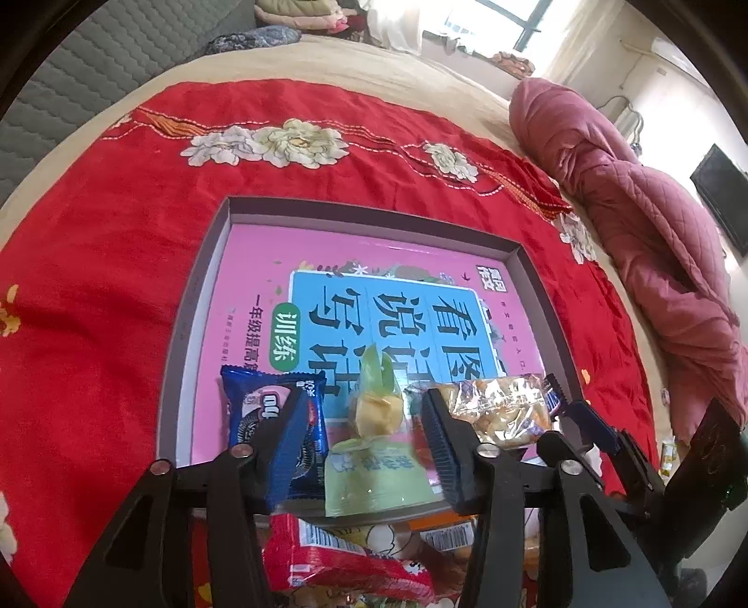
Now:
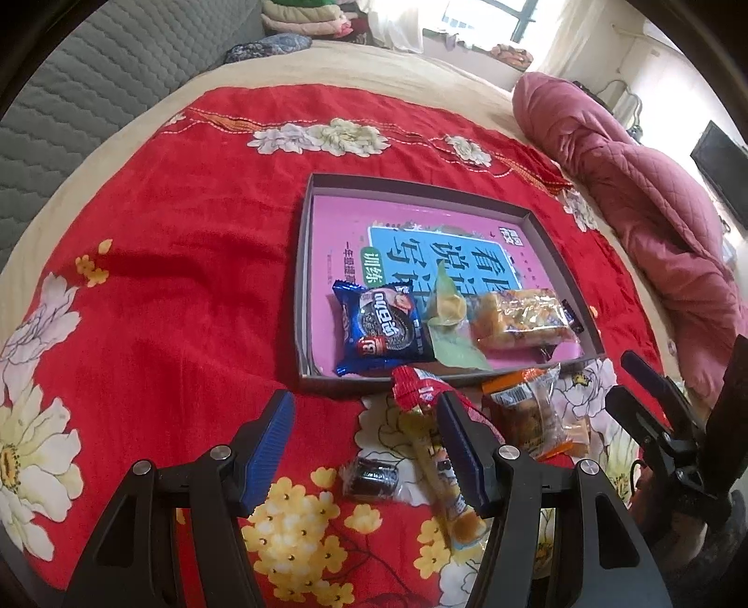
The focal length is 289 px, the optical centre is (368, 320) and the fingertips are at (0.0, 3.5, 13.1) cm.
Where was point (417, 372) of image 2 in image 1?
[301, 528]
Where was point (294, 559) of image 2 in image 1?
out of view
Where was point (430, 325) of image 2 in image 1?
[335, 453]
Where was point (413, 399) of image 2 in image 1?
[282, 578]
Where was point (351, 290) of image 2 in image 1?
[241, 381]
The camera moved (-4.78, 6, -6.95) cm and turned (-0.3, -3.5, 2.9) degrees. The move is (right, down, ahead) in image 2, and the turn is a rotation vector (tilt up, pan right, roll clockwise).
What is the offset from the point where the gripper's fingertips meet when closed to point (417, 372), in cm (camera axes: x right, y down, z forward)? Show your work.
In image 1: (301, 528)
Lens distortion: too large to triangulate
Estimated depth ≈ 17.0 cm
Right of the camera = (x − centre x) × depth ÷ focal length = (417 − 368) × 17.0 ÷ 289 = 2.9 cm
Down from the camera = (y − centre y) × depth ÷ focal length = (372 − 320) × 17.0 ÷ 289 = 3.1 cm
Offset = (right, down, depth) − fingertips = (2.9, 3.1, 17.0) − (0.0, 3.5, 13.1) = (2.9, -0.4, 3.9) cm
Between the fingers? no
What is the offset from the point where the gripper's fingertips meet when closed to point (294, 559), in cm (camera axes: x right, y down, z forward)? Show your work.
In image 1: out of view, so can't triangulate
Estimated depth ≈ 11.9 cm
Right of the camera ≈ -4.2 cm
Down from the camera ≈ 13.6 cm
Offset = (right, down, depth) − fingertips = (-4.2, 13.6, 11.9) − (0.0, 3.5, 13.1) = (-4.2, 10.1, -1.2) cm
Between the fingers? no
